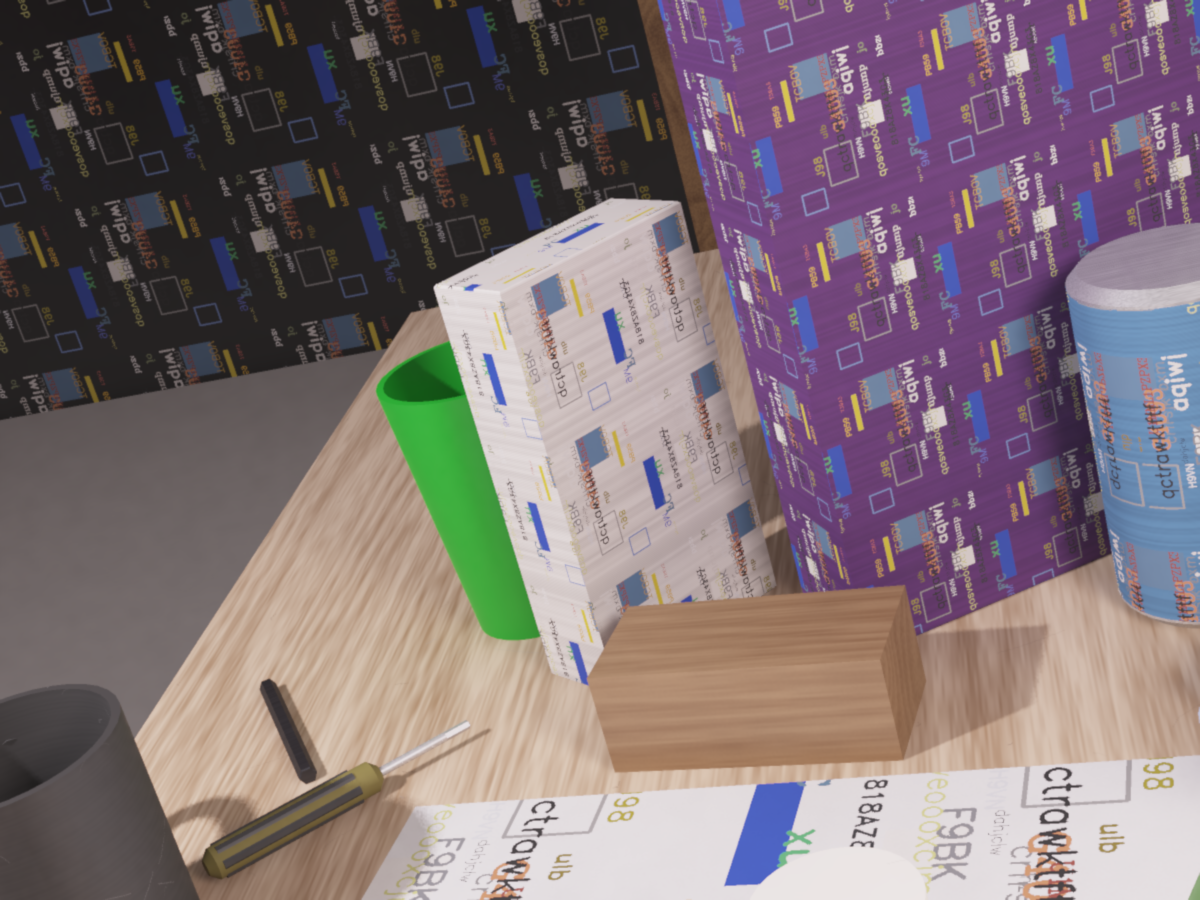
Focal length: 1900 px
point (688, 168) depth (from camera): 302.5cm.
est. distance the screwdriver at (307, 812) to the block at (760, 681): 16.7cm.
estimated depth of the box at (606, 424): 67.1cm.
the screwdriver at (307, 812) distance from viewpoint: 65.5cm.
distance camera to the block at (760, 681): 61.0cm.
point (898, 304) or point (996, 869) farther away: Point (898, 304).
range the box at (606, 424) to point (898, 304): 11.1cm.
